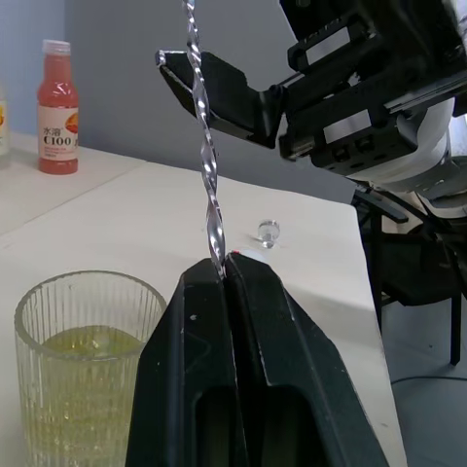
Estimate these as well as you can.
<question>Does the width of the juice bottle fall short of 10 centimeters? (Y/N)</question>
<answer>Y</answer>
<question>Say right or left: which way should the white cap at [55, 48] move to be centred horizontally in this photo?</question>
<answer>right</answer>
